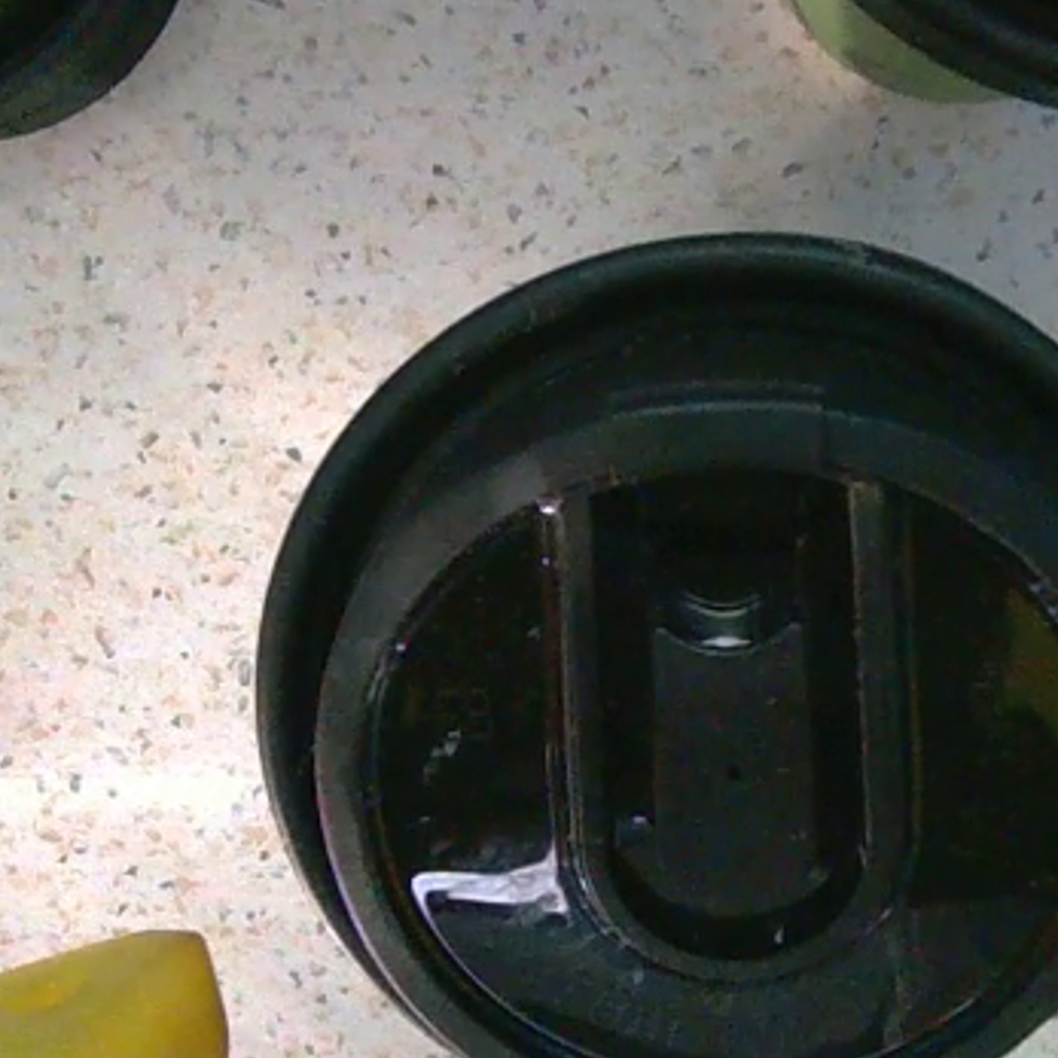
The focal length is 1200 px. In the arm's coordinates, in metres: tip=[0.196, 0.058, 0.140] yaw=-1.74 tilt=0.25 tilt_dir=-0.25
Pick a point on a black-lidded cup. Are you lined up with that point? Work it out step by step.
Black-lidded cup: pixel (736, 687)
Where the gripper would land: (723, 935)
Offset right in the picture ~ 0.000 m
Offset up in the picture ~ 0.021 m
Picture right, in the arm's axes = (cos(yaw), sin(yaw)) = (cos(-1.74), sin(-1.74)) = (-0.168, -0.986)
Picture up, in the arm's axes = (-sin(yaw), cos(yaw)) = (0.986, -0.168)
Move = offset right * picture right + offset up * picture up = 0.000 * (-0.168, -0.986) + 0.021 * (0.986, -0.168) = (0.021, -0.004) m
New position = tip + move = (0.196, 0.058) + (0.021, -0.004) = (0.217, 0.054) m
Distance to move = sqrt(0.021**2 + (-0.004)**2) = 0.021 m
Lined up (within 0.02 m)? 0.021 >= 0.02, so no
